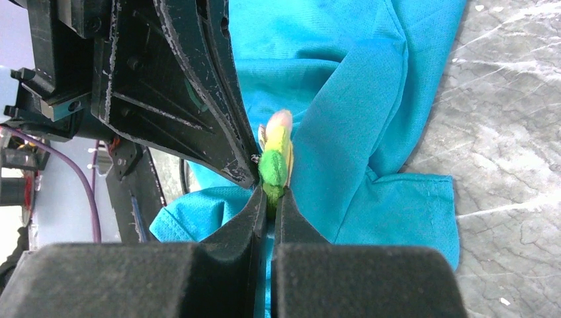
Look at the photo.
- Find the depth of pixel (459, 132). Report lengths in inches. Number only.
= 7.2
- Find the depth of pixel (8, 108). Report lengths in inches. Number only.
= 13.5
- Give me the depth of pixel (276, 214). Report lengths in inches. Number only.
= 4.0
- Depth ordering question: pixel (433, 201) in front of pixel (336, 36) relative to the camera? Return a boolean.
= true
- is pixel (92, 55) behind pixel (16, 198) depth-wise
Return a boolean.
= false
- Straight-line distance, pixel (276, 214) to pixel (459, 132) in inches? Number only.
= 5.7
